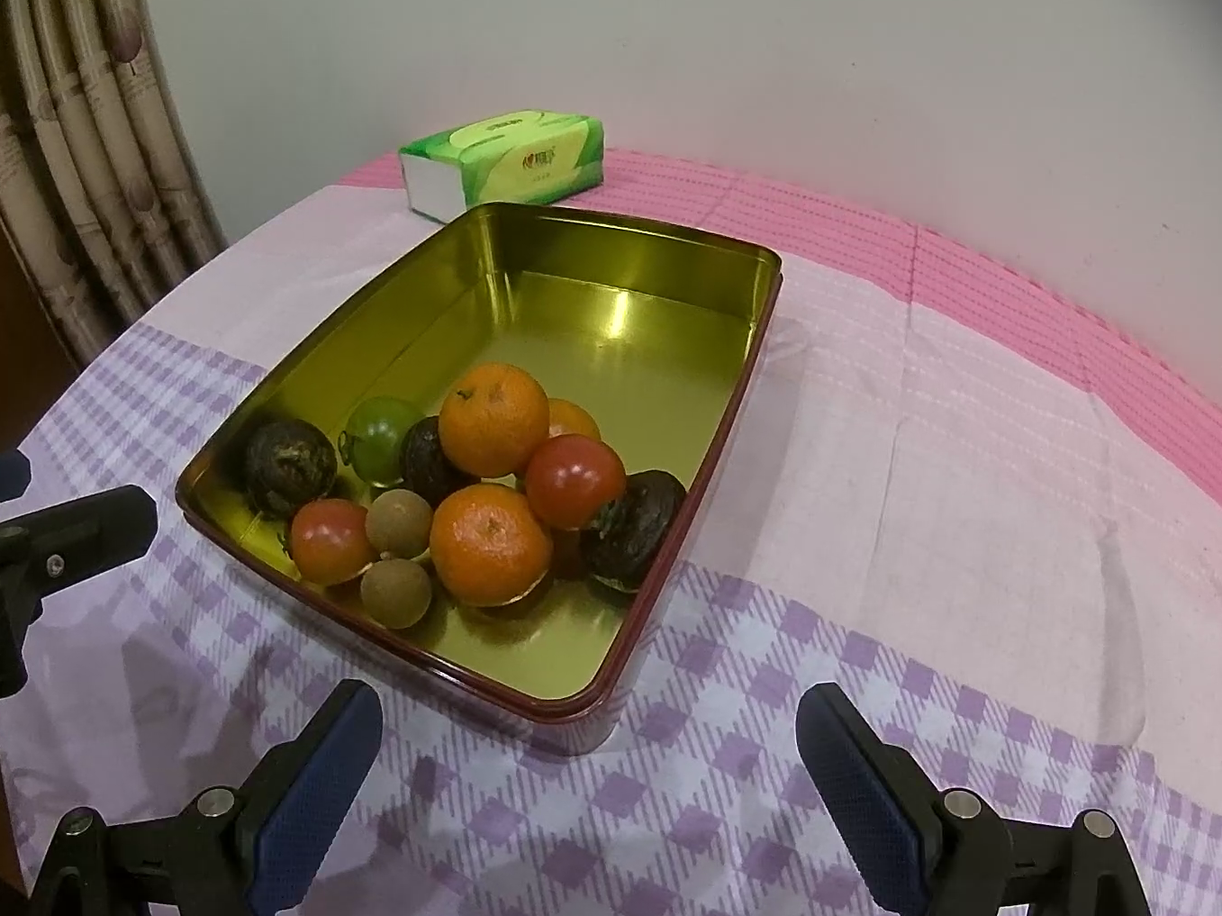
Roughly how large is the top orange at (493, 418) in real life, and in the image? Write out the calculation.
Actual size ≈ 3.8 cm
Endpoints: (455, 465), (530, 375)
Apparent size = √((530 - 455)² + (465 - 375)²) = 117 px
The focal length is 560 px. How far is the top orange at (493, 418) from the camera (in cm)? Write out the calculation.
Distance from the camera = focal length · actual size / apparent size = 560 · 3.8 / 117 = 18.2 cm
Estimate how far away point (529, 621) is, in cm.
18.8
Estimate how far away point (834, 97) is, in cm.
31.7
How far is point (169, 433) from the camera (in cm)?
25.6
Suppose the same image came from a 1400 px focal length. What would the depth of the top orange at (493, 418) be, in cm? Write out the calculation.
Distance from the camera = focal length · actual size / apparent size = 1400 · 3.8 / 117 = 45.5 cm
